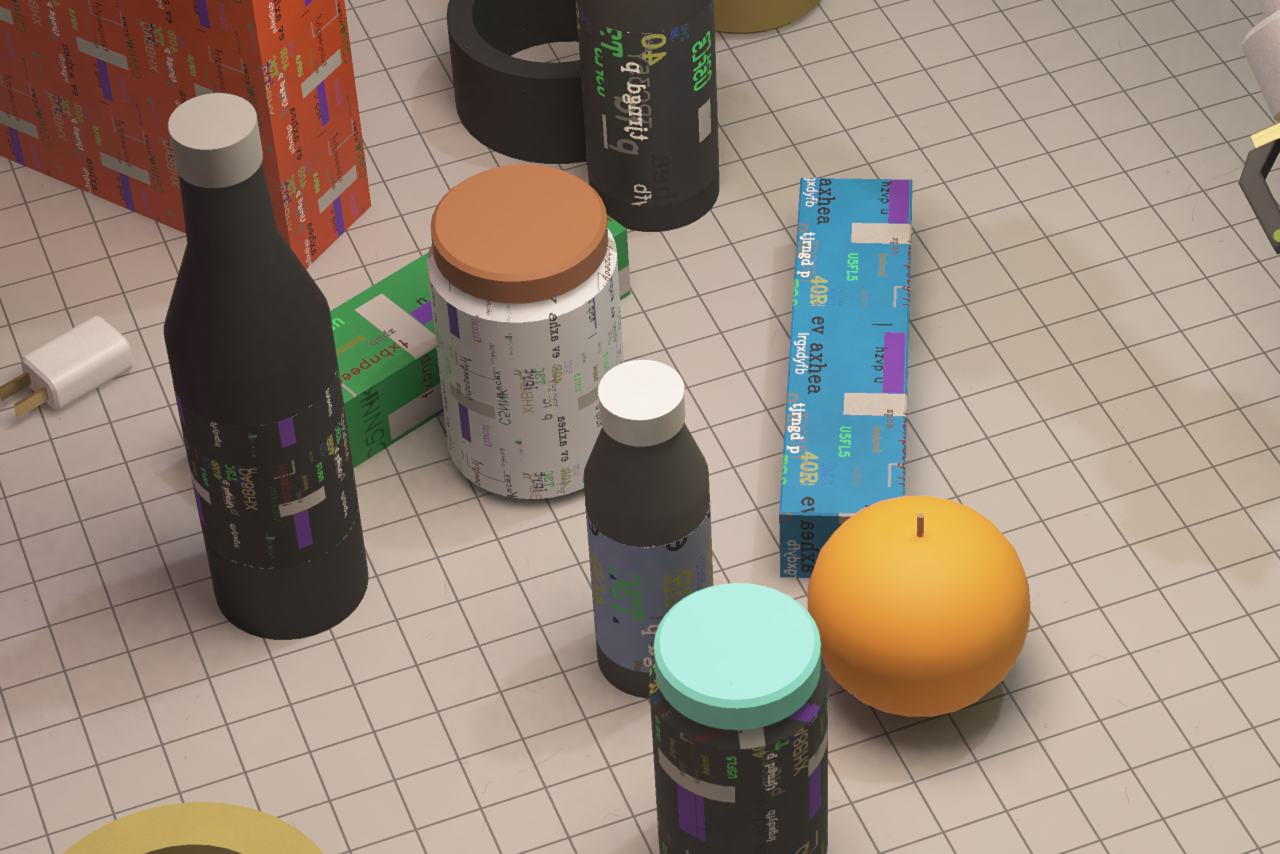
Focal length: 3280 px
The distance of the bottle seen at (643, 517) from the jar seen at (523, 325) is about 0.11m.
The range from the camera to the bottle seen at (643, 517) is 1.15m.
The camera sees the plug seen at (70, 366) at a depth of 1.34m.
